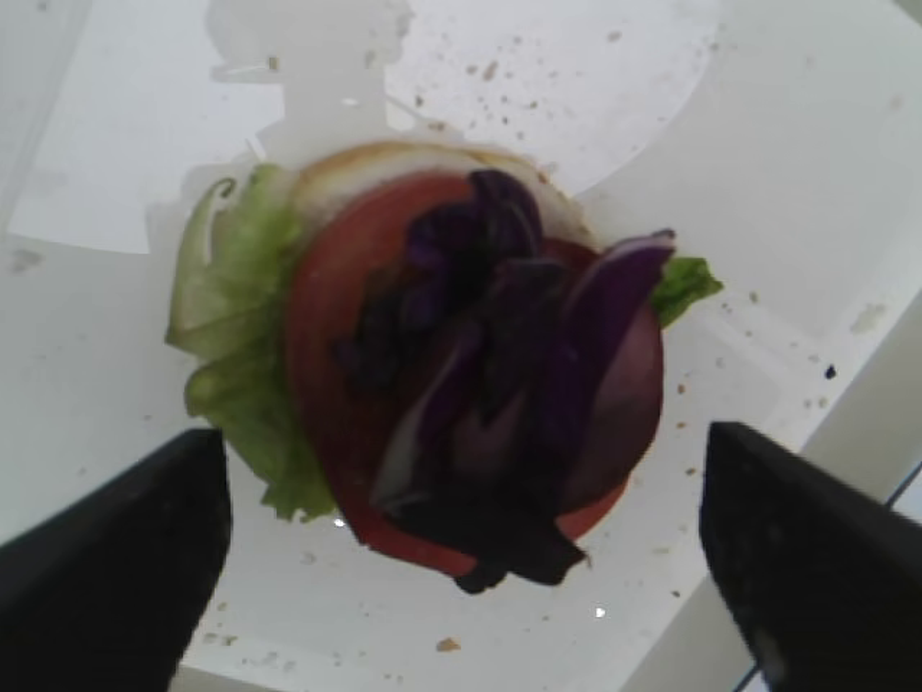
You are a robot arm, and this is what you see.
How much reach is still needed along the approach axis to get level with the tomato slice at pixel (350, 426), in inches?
0.6 inches
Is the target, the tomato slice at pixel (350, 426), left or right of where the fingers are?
left
